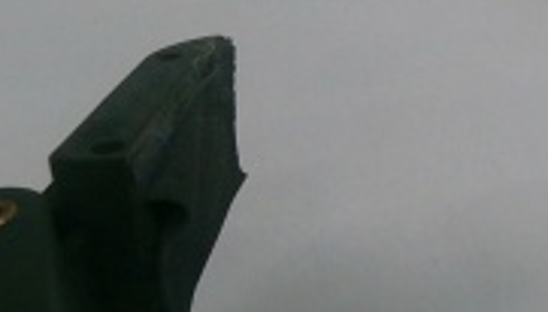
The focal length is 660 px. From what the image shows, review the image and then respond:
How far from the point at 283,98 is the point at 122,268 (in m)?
0.104

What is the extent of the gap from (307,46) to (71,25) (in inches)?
2.61

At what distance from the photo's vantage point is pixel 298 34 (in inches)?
7.77

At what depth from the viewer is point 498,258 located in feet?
0.489

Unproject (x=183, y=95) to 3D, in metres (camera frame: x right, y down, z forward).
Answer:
(-0.012, -0.008, 0.092)

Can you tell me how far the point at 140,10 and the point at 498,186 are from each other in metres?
0.115

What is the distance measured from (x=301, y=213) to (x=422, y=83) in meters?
0.057

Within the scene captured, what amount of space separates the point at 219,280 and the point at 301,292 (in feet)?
0.058

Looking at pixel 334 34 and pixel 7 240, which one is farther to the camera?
pixel 334 34

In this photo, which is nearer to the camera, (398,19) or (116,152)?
(116,152)

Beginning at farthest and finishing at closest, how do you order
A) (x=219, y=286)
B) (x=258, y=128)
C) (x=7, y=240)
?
(x=258, y=128) → (x=219, y=286) → (x=7, y=240)

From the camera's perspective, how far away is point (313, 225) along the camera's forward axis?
0.509 ft

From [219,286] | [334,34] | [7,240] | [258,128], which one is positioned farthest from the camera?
[334,34]

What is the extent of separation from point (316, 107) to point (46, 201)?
0.106 metres

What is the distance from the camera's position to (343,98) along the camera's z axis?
18.1cm

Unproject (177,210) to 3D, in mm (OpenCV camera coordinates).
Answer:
(-12, 7, 90)

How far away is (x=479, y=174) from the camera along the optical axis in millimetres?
165

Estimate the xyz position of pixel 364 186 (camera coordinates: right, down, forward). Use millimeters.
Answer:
(23, 7, 162)

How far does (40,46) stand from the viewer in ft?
0.628

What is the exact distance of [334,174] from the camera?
0.541ft

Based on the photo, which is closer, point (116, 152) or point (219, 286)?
point (116, 152)

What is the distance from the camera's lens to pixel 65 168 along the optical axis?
7.9 centimetres

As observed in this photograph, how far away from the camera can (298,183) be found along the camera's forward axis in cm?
16.3
